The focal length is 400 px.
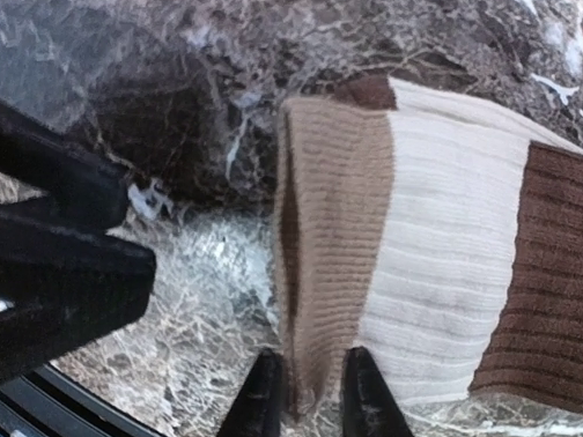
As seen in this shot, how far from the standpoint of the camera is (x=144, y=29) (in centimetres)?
11.0

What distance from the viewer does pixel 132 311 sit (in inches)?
2.65

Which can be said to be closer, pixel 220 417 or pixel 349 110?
pixel 220 417

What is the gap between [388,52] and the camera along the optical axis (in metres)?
0.104

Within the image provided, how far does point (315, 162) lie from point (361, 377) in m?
0.044

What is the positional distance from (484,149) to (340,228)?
0.044 metres

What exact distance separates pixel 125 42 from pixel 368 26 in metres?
0.075

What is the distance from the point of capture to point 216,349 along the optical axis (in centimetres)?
12.6

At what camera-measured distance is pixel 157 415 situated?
13.5 centimetres

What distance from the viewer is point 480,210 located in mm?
93

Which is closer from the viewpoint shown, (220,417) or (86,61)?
(220,417)

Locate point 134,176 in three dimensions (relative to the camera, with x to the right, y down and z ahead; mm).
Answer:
(-50, -13, 118)

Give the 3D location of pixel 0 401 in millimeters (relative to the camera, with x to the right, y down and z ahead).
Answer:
(-147, 90, 147)

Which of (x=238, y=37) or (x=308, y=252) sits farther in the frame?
(x=238, y=37)

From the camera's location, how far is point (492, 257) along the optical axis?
9.6 centimetres

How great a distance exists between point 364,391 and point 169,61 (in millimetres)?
104

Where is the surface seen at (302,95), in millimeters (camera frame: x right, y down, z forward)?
(3, -35, 109)

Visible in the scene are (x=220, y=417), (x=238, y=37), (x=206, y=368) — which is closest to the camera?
(x=220, y=417)

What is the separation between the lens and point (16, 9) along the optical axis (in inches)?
4.41

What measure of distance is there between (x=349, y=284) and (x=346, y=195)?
23 mm

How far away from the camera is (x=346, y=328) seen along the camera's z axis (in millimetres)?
98

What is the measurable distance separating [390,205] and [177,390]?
100mm

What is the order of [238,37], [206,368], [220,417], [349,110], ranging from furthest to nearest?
1. [206,368]
2. [238,37]
3. [349,110]
4. [220,417]
